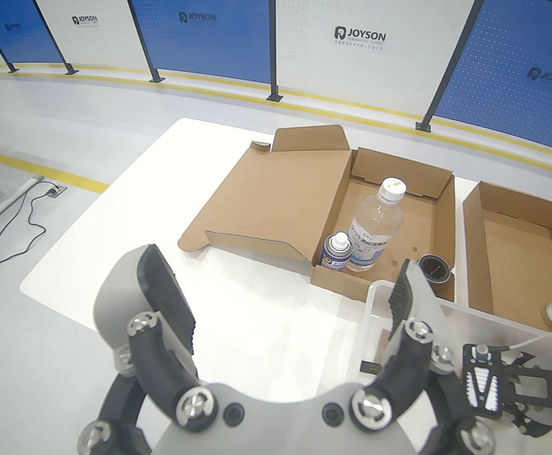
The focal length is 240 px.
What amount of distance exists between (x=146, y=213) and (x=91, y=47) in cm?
375.4

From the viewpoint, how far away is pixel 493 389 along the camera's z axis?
0.192 metres

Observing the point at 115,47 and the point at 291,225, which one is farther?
the point at 115,47

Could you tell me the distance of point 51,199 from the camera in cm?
168.5

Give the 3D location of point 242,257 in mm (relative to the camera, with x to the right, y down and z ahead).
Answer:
(-63, 56, 449)

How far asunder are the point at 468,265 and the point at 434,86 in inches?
86.10

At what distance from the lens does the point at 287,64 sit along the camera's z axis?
89.71 inches

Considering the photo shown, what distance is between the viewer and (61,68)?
10.666ft

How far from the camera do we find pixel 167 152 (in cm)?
64.9

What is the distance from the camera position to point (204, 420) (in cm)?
5.3

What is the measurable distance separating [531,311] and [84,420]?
58.16 inches

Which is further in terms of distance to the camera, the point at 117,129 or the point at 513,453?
the point at 117,129

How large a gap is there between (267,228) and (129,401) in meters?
0.367

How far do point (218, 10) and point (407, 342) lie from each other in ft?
9.483

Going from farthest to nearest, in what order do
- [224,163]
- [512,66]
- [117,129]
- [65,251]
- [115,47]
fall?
[115,47] > [117,129] > [512,66] > [224,163] > [65,251]

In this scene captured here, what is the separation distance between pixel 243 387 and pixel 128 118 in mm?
2733

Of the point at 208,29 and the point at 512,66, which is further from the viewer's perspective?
the point at 208,29

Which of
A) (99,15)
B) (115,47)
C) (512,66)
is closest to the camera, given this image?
(512,66)

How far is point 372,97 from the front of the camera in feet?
7.249

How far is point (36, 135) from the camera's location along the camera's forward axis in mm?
2209

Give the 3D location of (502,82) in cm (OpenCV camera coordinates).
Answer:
(174.7, -113.6, 171.2)

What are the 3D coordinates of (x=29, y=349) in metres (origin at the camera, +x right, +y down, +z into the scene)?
(-1.182, 0.574, 1.026)

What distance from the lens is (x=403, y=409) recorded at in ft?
0.191
